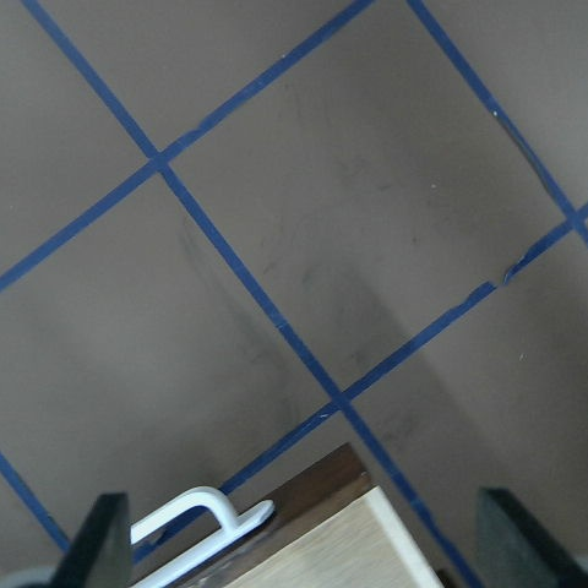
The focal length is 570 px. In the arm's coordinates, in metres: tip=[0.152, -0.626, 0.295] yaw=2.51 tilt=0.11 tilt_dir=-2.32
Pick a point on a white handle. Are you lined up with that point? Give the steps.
White handle: pixel (206, 496)
Going straight down, the gripper lands at: (268, 373)
Gap right in the picture ≈ -0.039 m
Gap up in the picture ≈ -0.050 m
Picture right, in the arm's axes = (cos(yaw), sin(yaw)) = (cos(2.51), sin(2.51)) = (-0.807, 0.590)
Picture up, in the arm's axes = (-sin(yaw), cos(yaw)) = (-0.590, -0.807)
Move = gap right × picture right + gap up × picture up = -0.039 × (-0.807, 0.590) + (-0.050) × (-0.590, -0.807) = (0.061, 0.017) m
Goal = tip + move = (0.152, -0.626) + (0.061, 0.017) = (0.213, -0.609) m
Distance to move = √(0.061² + 0.017²) = 0.063 m
Lined up (within 0.02 m)? 0.063 ≥ 0.02, so no
